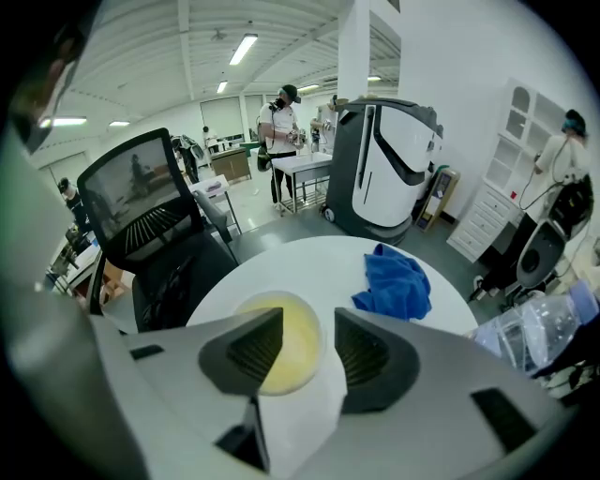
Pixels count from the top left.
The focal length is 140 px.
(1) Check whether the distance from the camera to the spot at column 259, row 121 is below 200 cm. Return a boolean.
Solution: True
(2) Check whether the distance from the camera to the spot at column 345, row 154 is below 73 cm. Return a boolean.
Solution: False
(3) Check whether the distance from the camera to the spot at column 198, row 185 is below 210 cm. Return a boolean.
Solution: True
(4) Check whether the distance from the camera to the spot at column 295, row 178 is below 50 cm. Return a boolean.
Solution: False
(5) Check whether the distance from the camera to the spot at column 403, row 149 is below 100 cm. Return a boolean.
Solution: True
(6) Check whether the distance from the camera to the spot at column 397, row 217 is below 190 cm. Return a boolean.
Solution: True
